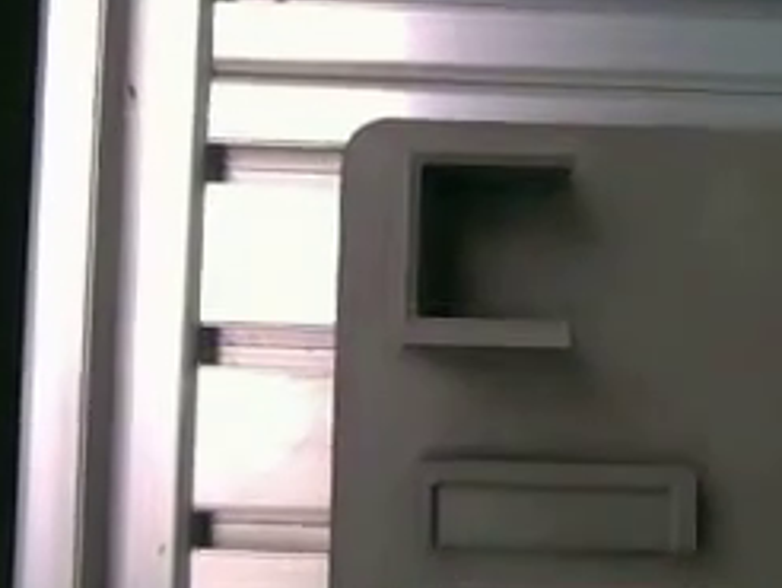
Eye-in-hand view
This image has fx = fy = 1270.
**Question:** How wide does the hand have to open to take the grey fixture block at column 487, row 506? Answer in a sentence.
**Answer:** For the grey fixture block at column 487, row 506, the width is 1.8 centimetres.

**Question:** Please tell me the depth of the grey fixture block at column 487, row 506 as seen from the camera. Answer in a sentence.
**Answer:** Relative to the camera, the grey fixture block at column 487, row 506 sits at a depth of 25.8 centimetres.

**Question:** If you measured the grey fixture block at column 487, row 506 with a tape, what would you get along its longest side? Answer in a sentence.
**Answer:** Based on the photo, the length of the grey fixture block at column 487, row 506 is estimated at 5.5 centimetres.

